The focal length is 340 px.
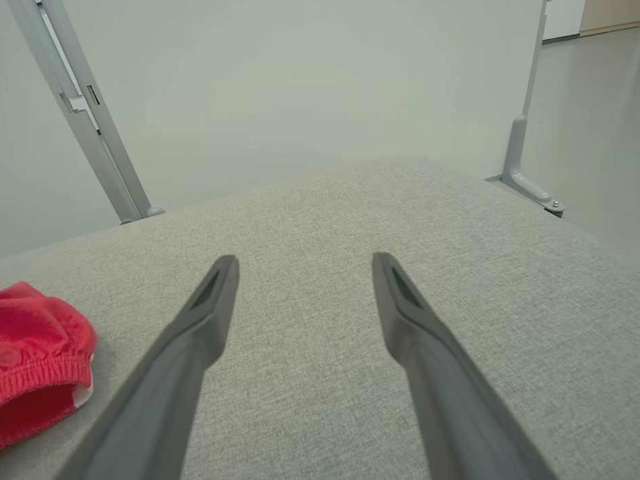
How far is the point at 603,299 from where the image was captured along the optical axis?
0.23 meters

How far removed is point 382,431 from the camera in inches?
6.92

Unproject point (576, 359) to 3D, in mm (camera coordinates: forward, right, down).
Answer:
(200, 147, 69)

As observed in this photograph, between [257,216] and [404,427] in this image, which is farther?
[257,216]

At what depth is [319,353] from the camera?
214mm

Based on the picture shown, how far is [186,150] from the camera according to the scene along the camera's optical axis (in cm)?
67.5

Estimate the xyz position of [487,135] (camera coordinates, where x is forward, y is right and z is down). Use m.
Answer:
(0.903, 0.435, -0.272)

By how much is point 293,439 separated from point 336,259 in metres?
0.15

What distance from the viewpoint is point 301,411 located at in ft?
0.61

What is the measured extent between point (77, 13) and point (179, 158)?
289 millimetres

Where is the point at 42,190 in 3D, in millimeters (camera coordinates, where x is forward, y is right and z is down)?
(602, -542, -97)

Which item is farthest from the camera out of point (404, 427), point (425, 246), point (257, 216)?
point (257, 216)

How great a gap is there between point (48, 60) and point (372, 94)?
24.37 inches

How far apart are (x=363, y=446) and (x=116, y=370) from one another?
164 mm

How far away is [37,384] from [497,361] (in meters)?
0.26

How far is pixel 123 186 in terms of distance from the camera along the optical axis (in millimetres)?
665

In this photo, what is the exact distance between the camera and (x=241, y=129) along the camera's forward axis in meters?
0.69

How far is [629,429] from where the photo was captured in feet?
0.55

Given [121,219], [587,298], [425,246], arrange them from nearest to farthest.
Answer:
1. [587,298]
2. [425,246]
3. [121,219]

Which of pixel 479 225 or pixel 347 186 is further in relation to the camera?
pixel 347 186

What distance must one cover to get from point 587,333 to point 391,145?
2.211 ft

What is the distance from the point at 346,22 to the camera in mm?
653

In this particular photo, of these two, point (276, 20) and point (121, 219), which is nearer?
point (276, 20)
